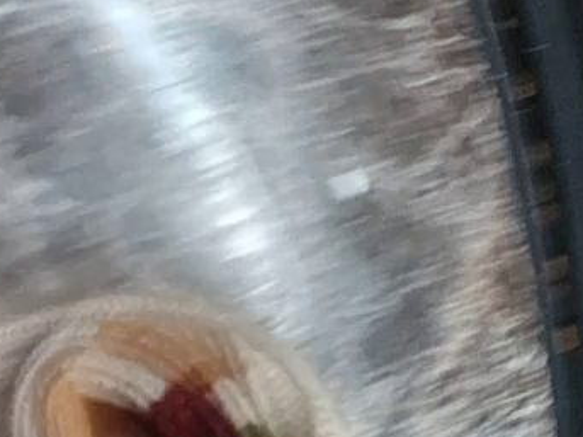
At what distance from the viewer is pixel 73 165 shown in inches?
3.21

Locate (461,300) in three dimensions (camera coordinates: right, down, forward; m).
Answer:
(0.038, 0.018, 0.126)

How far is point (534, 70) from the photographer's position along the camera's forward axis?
130 mm

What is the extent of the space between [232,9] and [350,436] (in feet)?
0.282

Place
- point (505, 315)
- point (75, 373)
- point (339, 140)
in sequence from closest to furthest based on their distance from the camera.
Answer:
1. point (75, 373)
2. point (339, 140)
3. point (505, 315)

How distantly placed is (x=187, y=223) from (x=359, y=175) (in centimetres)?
3.4

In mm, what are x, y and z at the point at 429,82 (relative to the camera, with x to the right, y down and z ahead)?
(27, -27, 112)

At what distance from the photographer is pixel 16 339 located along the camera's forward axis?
0.264 ft

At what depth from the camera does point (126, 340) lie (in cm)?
7.9

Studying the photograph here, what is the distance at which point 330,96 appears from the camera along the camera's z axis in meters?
0.101

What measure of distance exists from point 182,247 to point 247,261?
12 millimetres

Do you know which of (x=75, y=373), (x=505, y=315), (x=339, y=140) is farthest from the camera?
(x=505, y=315)

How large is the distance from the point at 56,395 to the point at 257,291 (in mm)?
39

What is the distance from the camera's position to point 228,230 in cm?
9.5

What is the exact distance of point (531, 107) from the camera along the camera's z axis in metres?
0.129

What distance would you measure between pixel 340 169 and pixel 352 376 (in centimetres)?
4.1

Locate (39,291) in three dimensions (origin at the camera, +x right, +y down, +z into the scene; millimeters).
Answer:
(-38, 11, 81)

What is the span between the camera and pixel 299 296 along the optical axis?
104 mm

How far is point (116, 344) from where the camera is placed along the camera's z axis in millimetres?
78

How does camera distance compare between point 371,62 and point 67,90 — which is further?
point 371,62

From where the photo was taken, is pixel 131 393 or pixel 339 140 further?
pixel 339 140

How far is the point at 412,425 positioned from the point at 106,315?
75mm
